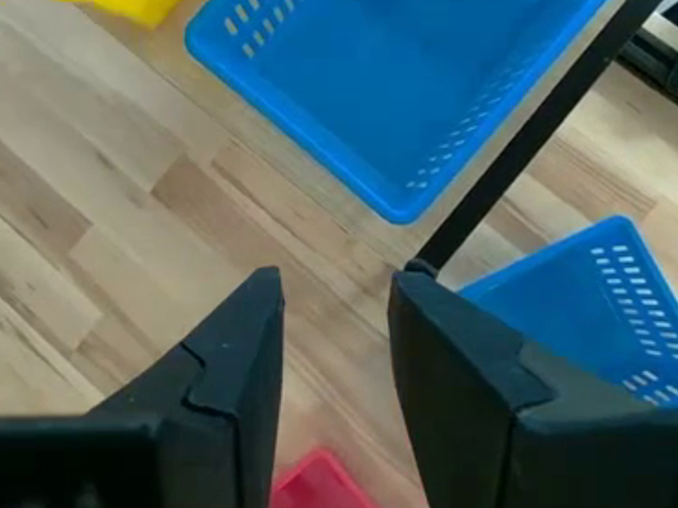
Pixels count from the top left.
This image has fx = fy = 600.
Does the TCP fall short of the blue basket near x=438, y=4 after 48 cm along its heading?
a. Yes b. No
b. No
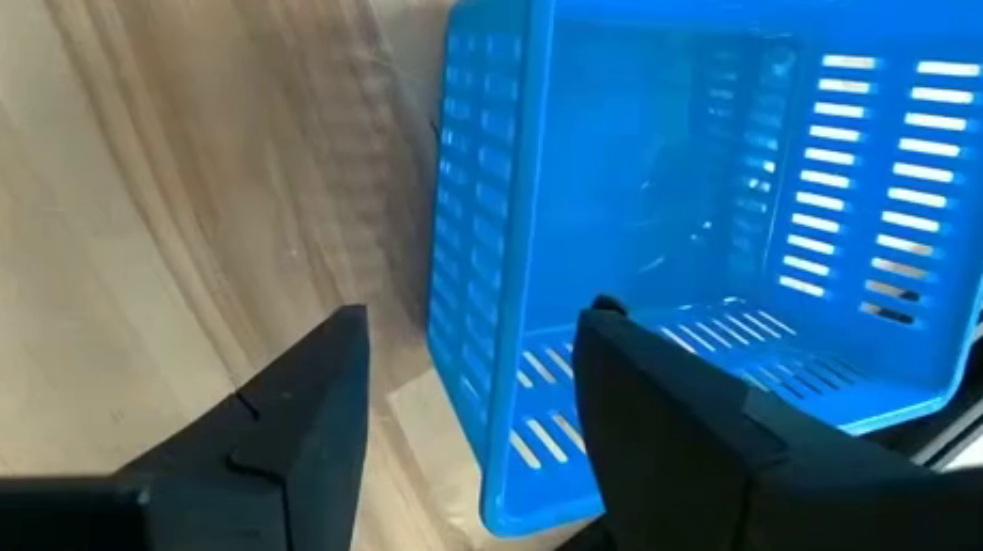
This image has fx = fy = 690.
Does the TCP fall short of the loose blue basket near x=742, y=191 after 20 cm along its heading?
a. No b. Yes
a. No
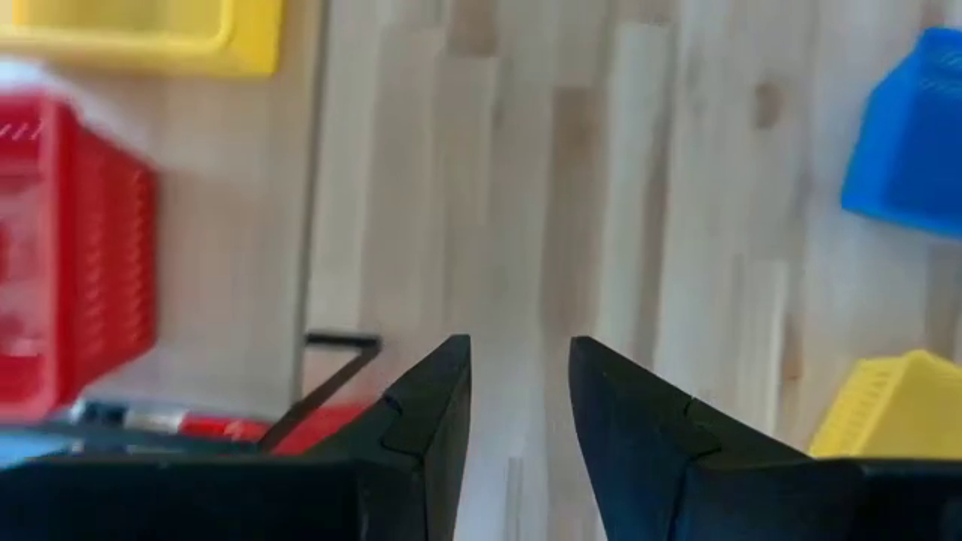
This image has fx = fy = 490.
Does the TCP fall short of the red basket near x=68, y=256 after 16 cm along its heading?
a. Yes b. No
b. No
